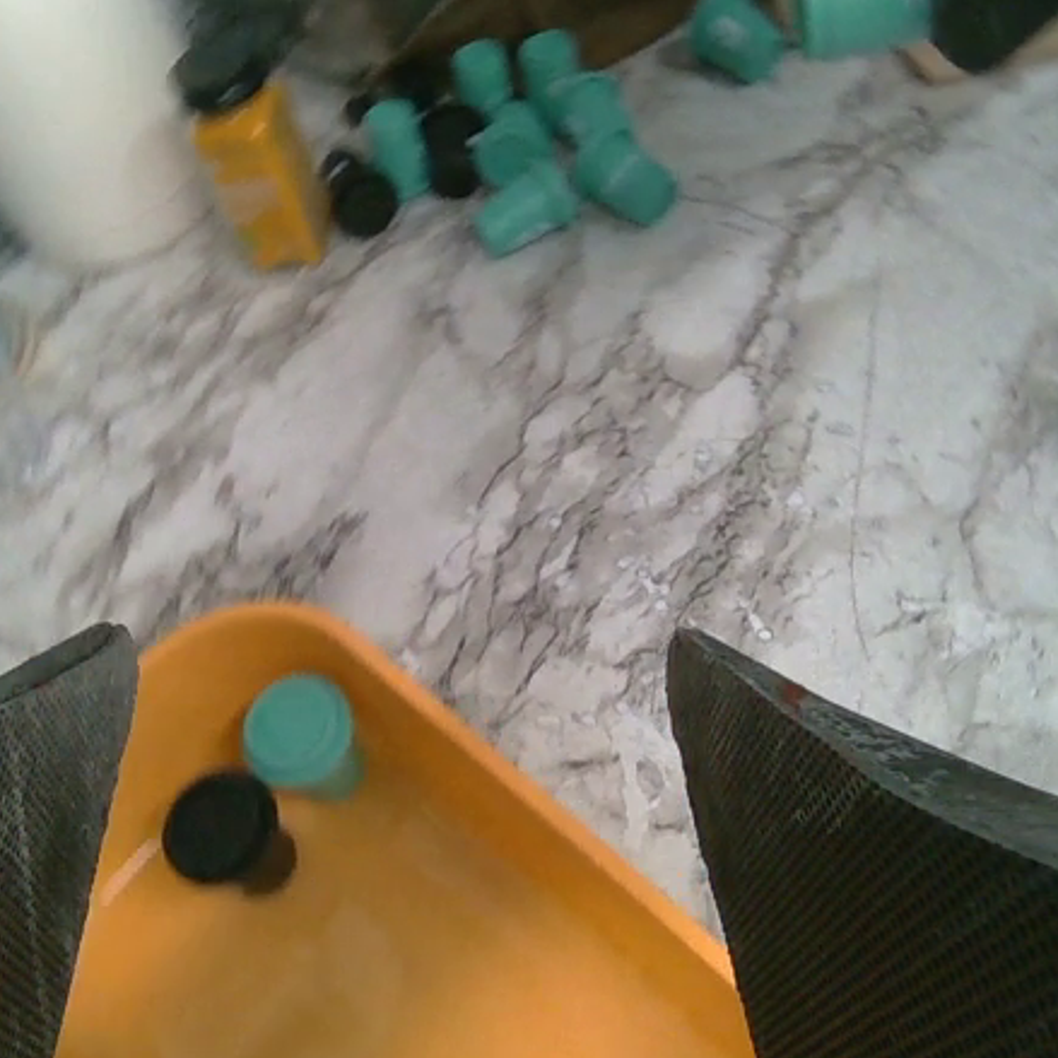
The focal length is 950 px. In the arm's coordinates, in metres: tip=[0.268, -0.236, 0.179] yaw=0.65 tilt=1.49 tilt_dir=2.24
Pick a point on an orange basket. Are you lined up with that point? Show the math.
Orange basket: pixel (565, 929)
Where the gripper would land if it went straight down: (511, 908)
Gap right in the picture ≈ 0.015 m
Gap up in the picture ≈ -0.006 m
Picture right, in the arm's axes = (cos(yaw), sin(yaw)) = (cos(0.65), sin(0.65)) = (0.796, 0.605)
Picture up, in the arm's axes = (-sin(yaw), cos(yaw)) = (-0.605, 0.796)
Move = gap right · picture right + gap up · picture up = 0.015 · (0.796, 0.605) + (-0.006) · (-0.605, 0.796) = (0.016, 0.004) m
Goal = tip + move = (0.268, -0.236) + (0.016, 0.004) = (0.284, -0.232) m
Length of the move = √(0.016² + 0.004²) = 0.016 m
Lined up (within 0.02 m)? 0.016 < 0.02, so yes
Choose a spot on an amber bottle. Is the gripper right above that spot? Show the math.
Amber bottle: pixel (259, 169)
Where the gripper would land if it went straight down: (511, 908)
Gap right in the picture ≈ -0.090 m
Gap up in the picture ≈ 0.318 m
Picture right, in the arm's axes = (cos(yaw), sin(yaw)) = (cos(0.65), sin(0.65)) = (0.796, 0.605)
Picture up, in the arm's axes = (-sin(yaw), cos(yaw)) = (-0.605, 0.796)
Move = gap right · picture right + gap up · picture up = -0.090 · (0.796, 0.605) + 0.318 · (-0.605, 0.796) = (-0.264, 0.199) m
Goal = tip + move = (0.268, -0.236) + (-0.264, 0.199) = (0.004, -0.037) m
Length of the move = √((-0.264)² + 0.199²) = 0.331 m
Lined up (within 0.02 m)? 0.331 ≥ 0.02, so no
